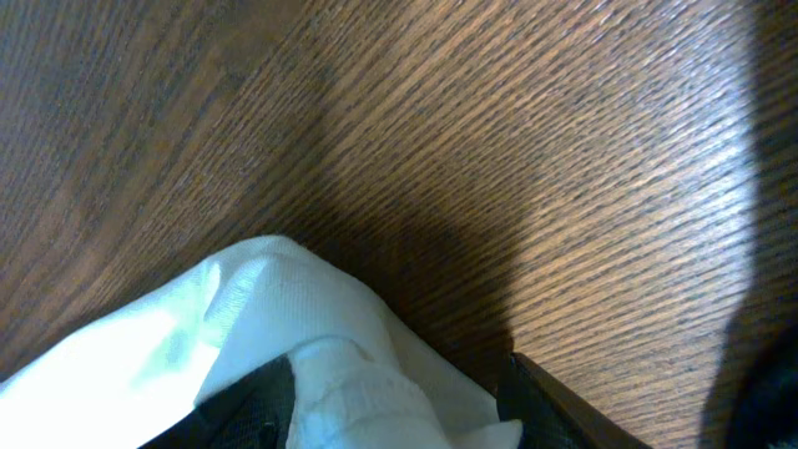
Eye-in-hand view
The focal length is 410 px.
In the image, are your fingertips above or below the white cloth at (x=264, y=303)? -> Below.
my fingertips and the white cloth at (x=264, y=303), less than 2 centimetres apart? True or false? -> False.
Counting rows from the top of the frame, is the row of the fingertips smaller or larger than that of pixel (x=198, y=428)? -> Smaller.
